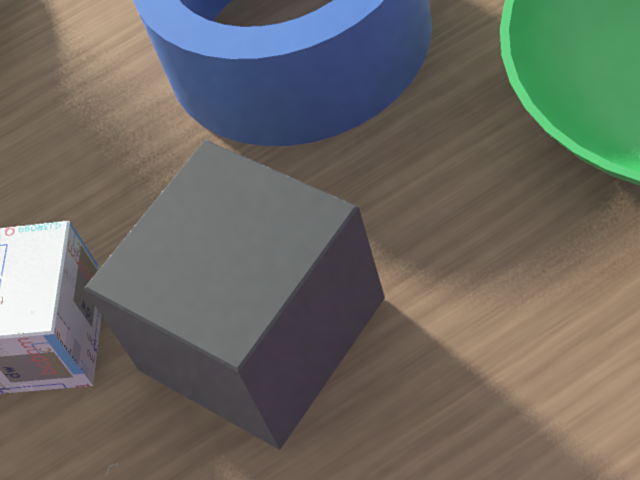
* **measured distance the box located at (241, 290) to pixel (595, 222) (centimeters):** 12.7
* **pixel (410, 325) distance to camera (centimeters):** 39.8
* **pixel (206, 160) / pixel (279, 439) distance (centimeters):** 8.9
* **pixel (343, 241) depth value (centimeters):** 36.2
